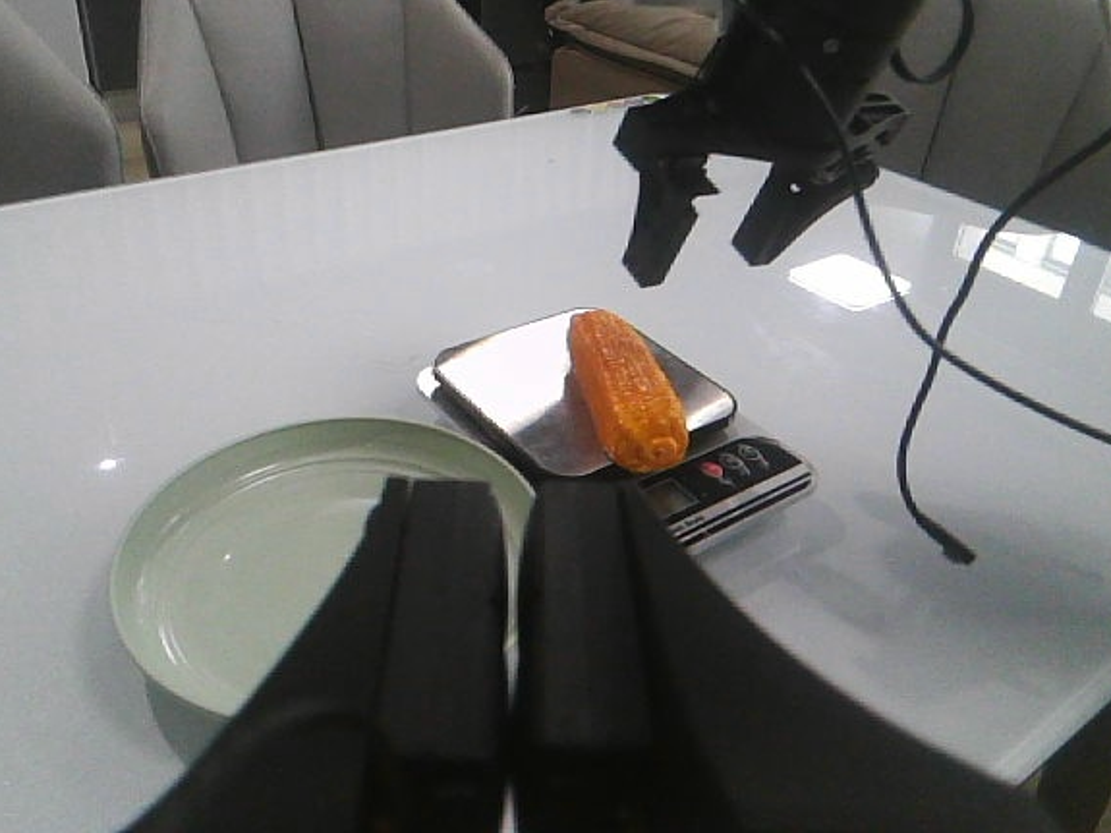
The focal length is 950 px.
Q: For a two-finger grasp, how wide is the corn in cm?
A: 4.2
Q: What is the depth value of the corn in cm?
A: 46.3
